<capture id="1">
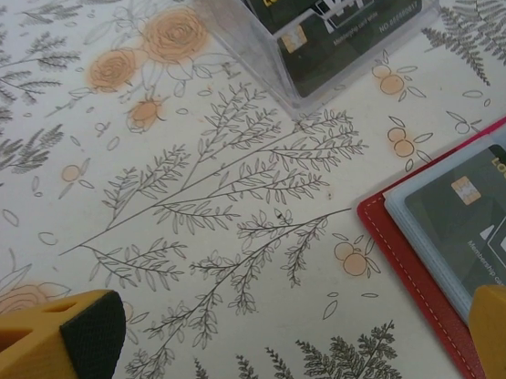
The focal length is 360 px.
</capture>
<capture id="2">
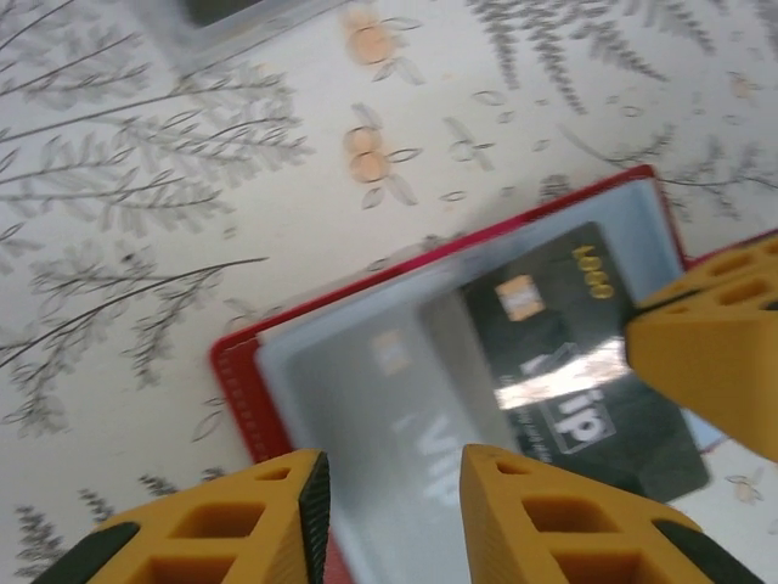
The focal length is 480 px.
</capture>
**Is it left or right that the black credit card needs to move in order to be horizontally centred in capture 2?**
left

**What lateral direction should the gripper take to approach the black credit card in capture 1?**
right

